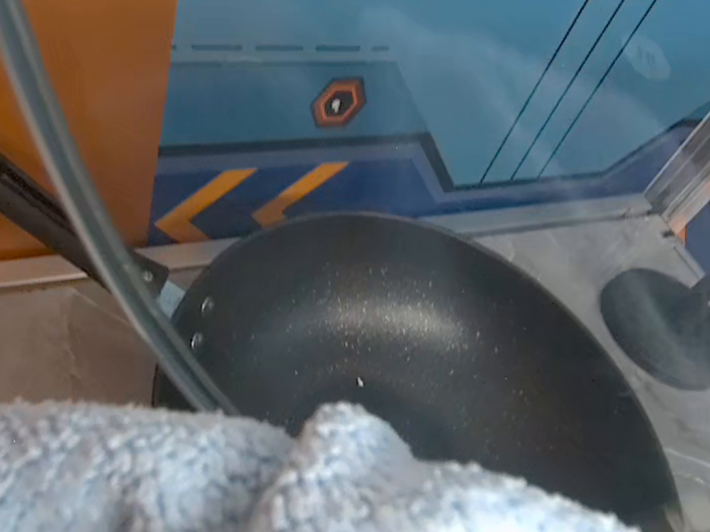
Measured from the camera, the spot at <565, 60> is 584 mm away.
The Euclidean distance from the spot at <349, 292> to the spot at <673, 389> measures 305 mm.
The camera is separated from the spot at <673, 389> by 604 mm.
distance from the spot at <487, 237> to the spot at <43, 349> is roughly 402 mm
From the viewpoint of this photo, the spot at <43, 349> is 423 mm away.
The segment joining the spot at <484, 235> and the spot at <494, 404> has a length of 196 mm.
